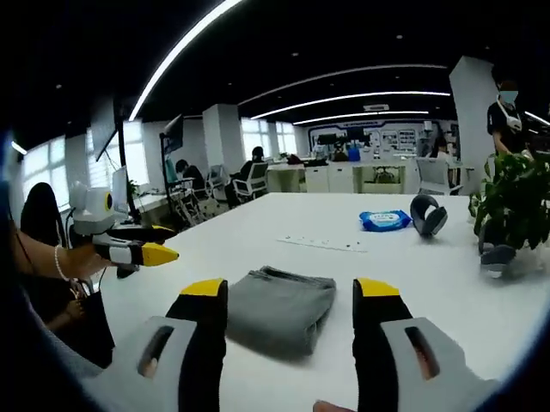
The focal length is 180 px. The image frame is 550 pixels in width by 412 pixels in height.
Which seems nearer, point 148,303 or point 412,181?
point 148,303

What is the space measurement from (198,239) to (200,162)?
4473mm

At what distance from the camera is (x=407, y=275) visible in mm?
310

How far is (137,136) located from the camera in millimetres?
3210

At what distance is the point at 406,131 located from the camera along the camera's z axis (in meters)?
4.72

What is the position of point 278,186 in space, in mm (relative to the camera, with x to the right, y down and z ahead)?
(-137, -278, 3637)

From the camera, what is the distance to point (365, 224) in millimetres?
561

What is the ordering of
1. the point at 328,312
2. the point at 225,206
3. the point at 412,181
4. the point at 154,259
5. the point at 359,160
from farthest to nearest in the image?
the point at 225,206 > the point at 359,160 > the point at 412,181 > the point at 328,312 > the point at 154,259

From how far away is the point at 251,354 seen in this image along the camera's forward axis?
0.20 meters

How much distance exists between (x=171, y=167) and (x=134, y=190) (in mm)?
1445

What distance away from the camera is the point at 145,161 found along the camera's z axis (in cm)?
347.7

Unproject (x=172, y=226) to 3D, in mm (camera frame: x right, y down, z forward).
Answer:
(-1681, 384, 2320)

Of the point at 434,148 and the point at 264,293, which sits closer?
the point at 264,293

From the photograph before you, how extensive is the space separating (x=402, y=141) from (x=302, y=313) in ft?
21.06

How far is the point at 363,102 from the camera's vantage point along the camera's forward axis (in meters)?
5.04

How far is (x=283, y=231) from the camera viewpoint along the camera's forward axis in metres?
0.65

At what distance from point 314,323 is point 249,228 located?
0.53 meters
